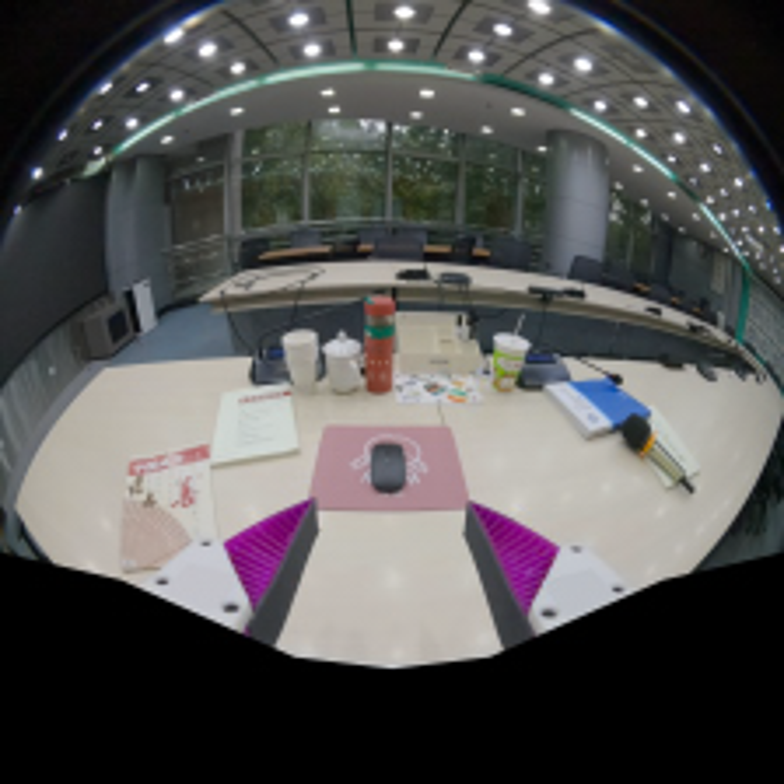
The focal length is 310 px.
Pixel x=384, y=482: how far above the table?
Around 15 mm

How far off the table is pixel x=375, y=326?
Around 167 mm

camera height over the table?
Around 402 mm

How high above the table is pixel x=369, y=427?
Around 0 mm

